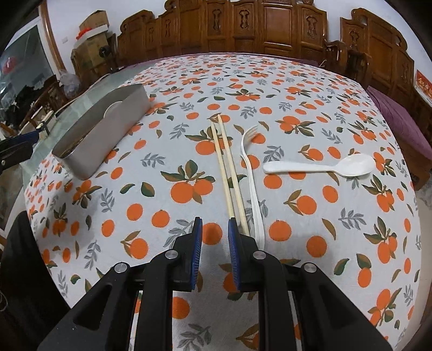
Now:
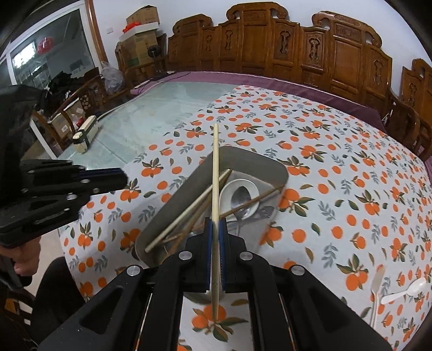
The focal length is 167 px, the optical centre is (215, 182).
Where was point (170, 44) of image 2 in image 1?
[119, 42]
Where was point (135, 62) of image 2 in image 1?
[89, 64]
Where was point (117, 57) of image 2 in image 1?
[73, 64]
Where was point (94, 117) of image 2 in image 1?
[51, 112]
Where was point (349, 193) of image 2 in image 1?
[218, 93]
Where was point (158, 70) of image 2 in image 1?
[110, 68]
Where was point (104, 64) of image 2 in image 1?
[62, 71]
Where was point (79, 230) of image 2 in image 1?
[36, 179]
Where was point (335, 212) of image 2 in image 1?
[195, 105]
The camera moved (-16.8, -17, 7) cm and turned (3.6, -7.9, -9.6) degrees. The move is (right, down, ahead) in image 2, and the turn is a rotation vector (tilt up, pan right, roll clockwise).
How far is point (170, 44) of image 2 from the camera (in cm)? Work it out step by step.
In image 1: (119, 42)
Lens distortion: too large to triangulate
Depth by eye ~ 133.9 cm
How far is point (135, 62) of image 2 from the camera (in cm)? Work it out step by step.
In image 1: (89, 64)
Lens distortion: too large to triangulate
Depth by eye ~ 132.8 cm
